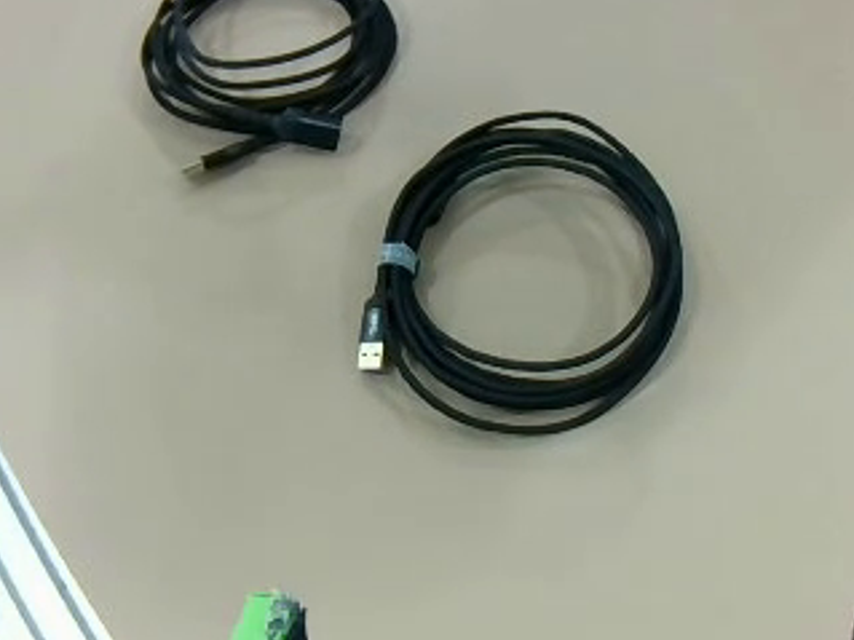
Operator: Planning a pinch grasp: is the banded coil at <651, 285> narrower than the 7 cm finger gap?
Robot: No
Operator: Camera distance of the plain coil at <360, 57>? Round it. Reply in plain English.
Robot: In camera coordinates, the plain coil at <360, 57> has a depth of 51 cm.
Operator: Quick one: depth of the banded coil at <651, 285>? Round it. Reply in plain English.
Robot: From the lens, the banded coil at <651, 285> is about 45 cm away.
